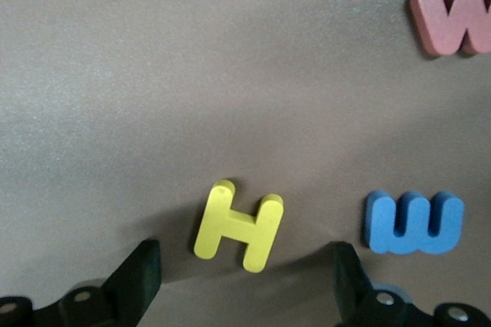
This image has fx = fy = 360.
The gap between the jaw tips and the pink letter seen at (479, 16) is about 14 cm.
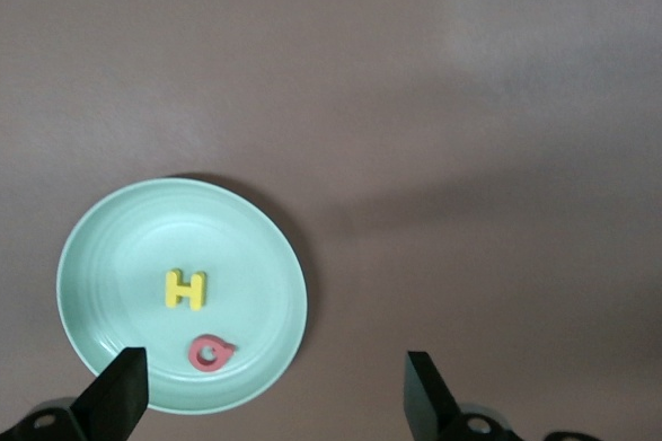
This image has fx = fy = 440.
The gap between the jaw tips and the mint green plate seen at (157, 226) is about 22 cm.
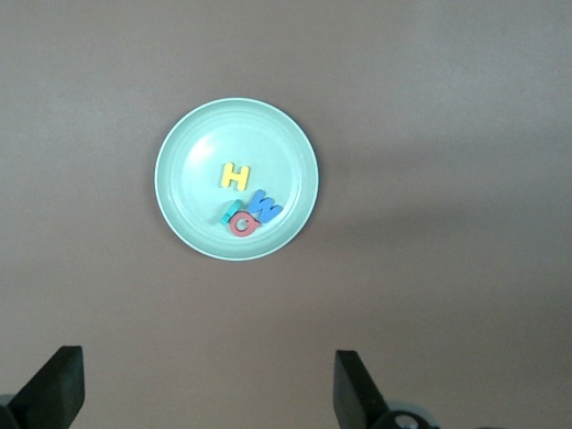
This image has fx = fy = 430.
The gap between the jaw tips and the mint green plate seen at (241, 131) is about 40 cm.
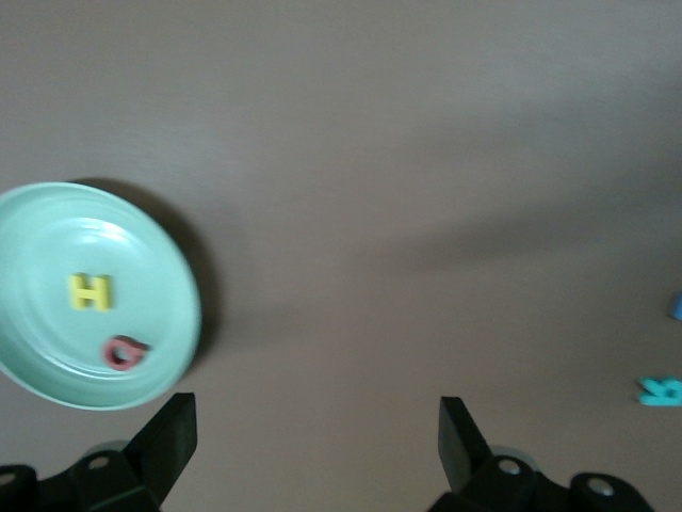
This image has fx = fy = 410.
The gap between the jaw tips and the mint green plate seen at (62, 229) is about 30 cm.
